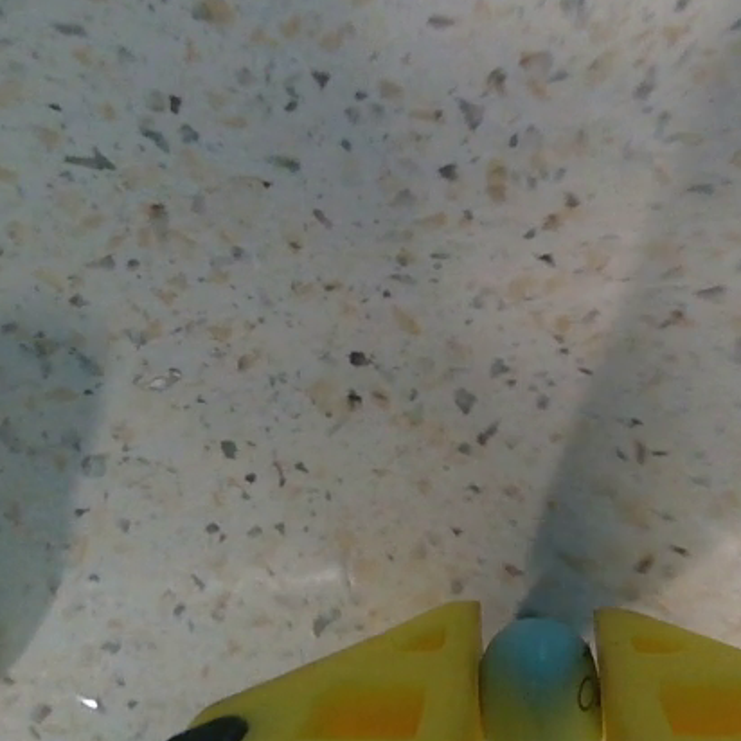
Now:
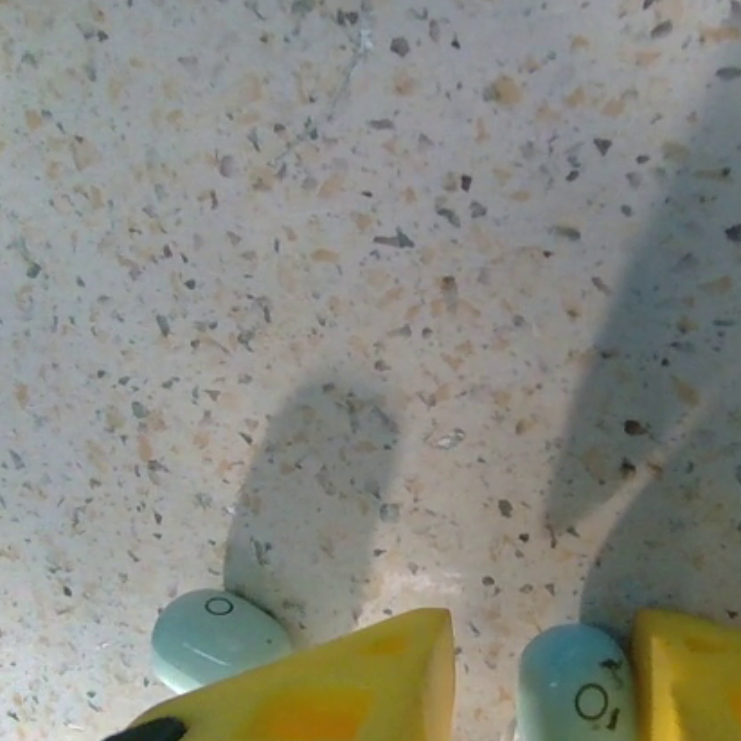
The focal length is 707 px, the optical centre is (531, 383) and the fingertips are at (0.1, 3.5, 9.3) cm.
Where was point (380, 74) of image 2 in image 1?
out of view
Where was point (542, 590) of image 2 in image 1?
[271, 531]
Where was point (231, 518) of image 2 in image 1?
out of view
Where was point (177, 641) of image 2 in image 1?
out of view
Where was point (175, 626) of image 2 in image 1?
out of view
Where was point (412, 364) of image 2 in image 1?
[117, 299]
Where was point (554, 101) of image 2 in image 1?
[270, 28]
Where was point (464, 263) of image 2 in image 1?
[175, 190]
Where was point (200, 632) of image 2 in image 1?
out of view
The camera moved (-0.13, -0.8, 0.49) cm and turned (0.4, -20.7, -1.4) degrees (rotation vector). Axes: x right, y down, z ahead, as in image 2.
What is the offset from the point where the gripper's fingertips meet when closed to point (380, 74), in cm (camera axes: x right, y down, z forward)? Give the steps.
Match in image 1: out of view, so can't triangulate
Depth by eye ≈ 8.4 cm
Right of the camera = (x - centre x) · depth / focal length = (380 - 531) · 8.4 / 707 = -1.8 cm
Down from the camera = (y - centre y) · depth / focal length = (74 - 383) · 8.4 / 707 = -3.7 cm
Offset = (right, down, depth) - fingertips = (-1.8, -3.7, 8.4) - (0.1, 3.5, 9.3) = (-1.9, -7.2, -0.9) cm
Would closing now pinch that exact spot? no
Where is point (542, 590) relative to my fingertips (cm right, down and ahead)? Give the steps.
Match in image 1: (271, 531)
Lens distortion: small
With the camera's turn undone = (271, 531) rotated by (-0.4, 20.7, 1.4) degrees = (534, 524)
Disparity in y = 524 - 590 = -66 px
Pixels from centre = 524 - 383 = 141 px
Depth = (focal length · move down - pixels from centre · move ahead) / disparity = (707 · (-0.8) - 141 · 0.49) / (-66) = (-565.6 - 69.09) / (-66) = -634.69 / (-66) = 9.6 cm
Right of the camera = (x - centre x) · depth / focal length = (542 - 531) · 9.6 / 707 = 0.1 cm
Down from the camera = (y - centre y) · depth / focal length = (590 - 383) · 9.6 / 707 = 2.8 cm
Offset = (right, down, depth) - fingertips = (0.1, 2.8, 9.6) - (0.1, 3.5, 9.3) = (0.0, -0.7, 0.3) cm
Would closing now pinch that exact spot? maybe
